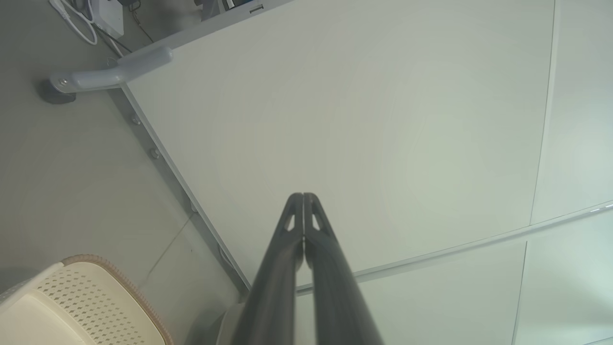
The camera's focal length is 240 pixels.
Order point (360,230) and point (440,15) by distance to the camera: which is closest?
Point (440,15).
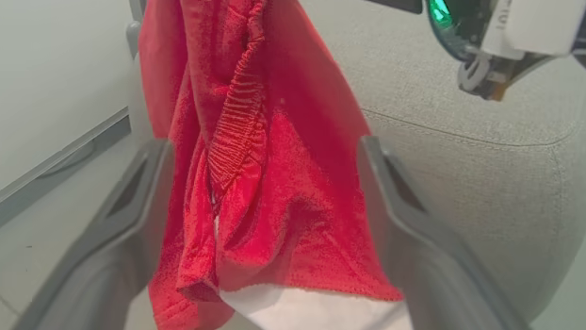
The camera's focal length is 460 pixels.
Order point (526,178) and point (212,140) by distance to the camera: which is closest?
Point (212,140).
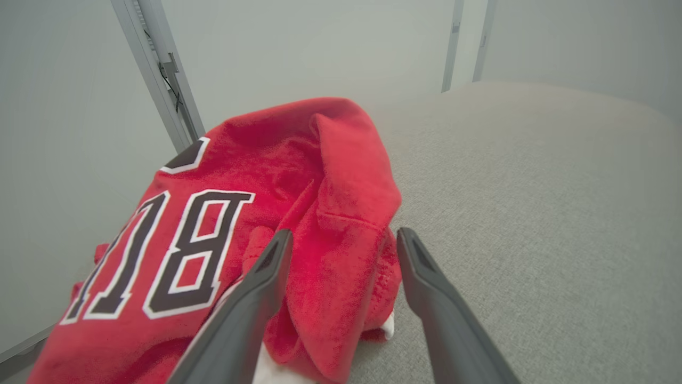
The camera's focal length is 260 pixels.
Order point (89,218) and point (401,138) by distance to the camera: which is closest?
Point (401,138).
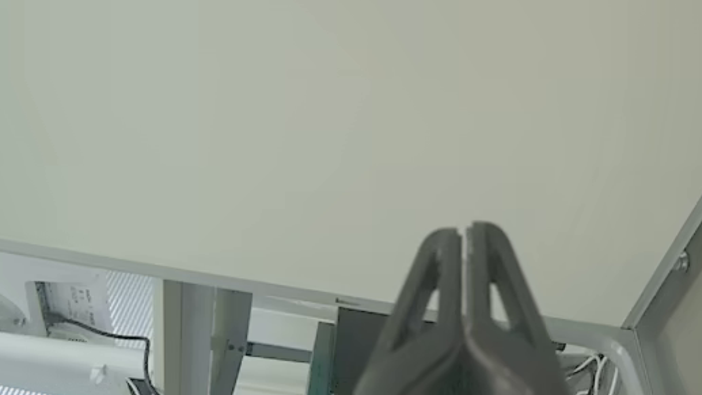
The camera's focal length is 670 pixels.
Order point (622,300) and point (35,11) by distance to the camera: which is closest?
Point (35,11).
